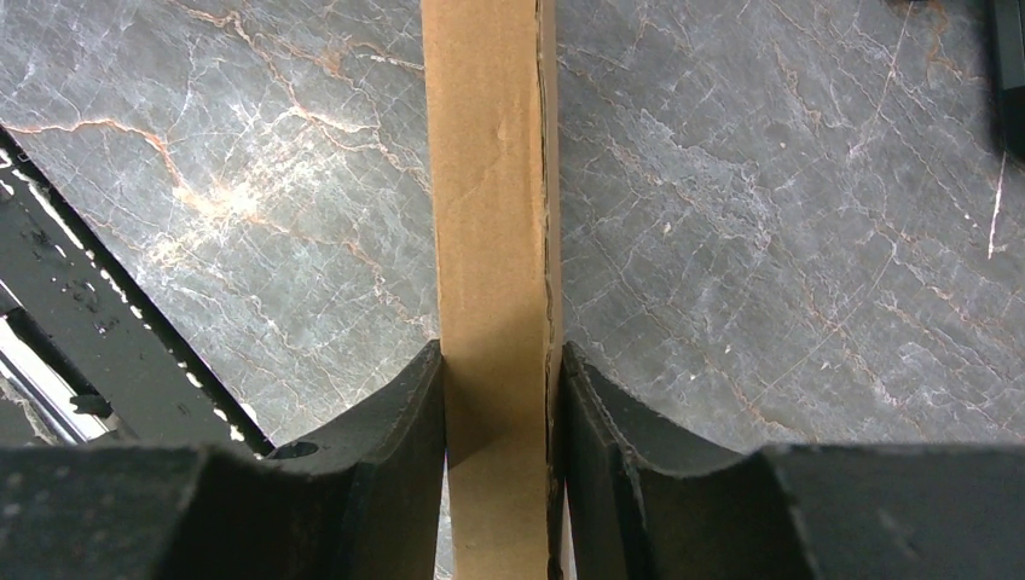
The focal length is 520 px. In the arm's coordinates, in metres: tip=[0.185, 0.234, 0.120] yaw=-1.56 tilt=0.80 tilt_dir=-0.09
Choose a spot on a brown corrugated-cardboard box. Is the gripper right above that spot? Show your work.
Brown corrugated-cardboard box: pixel (488, 36)
Where the gripper would land: (504, 350)
Offset right in the picture ≈ -0.006 m
Offset up in the picture ≈ 0.077 m
Picture right, in the arm's axes = (cos(yaw), sin(yaw)) = (cos(-1.56), sin(-1.56)) = (0.011, -1.000)
Picture up, in the arm's axes = (-sin(yaw), cos(yaw)) = (1.000, 0.011)
Move = offset right · picture right + offset up · picture up = -0.006 · (0.011, -1.000) + 0.077 · (1.000, 0.011) = (0.077, 0.007) m
Target = tip + move = (0.185, 0.234) + (0.077, 0.007) = (0.262, 0.241) m
Distance to move = √(0.077² + 0.007²) = 0.077 m
Lined up (within 0.02 m)? 0.077 ≥ 0.02, so no
